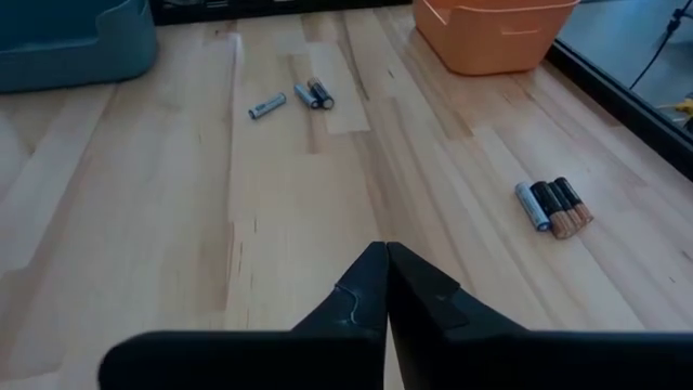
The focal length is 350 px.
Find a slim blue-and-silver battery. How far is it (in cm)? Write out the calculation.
Pixel: (531, 204)
Edge pixels: (518, 183), (545, 230)
Span in pixels = sqrt((545 - 518)**2 + (230 - 183)**2) = 54 px
Physical span ~ 4.3 cm
Distance = focal length * physical span / span in pixels = 350 * 4.3 / 54 = 27.9 cm
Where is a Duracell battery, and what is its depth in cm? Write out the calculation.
Pixel: (564, 229)
Edge pixels: (533, 184), (568, 236)
Span in pixels = sqrt((568 - 533)**2 + (236 - 184)**2) = 63 px
Physical span ~ 4.8 cm
Distance = focal length * physical span / span in pixels = 350 * 4.8 / 63 = 26.7 cm
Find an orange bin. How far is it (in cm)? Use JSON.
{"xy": [489, 37], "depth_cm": 36.8}
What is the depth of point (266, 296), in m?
0.230
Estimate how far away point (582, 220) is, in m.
0.261
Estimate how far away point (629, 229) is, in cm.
26.3
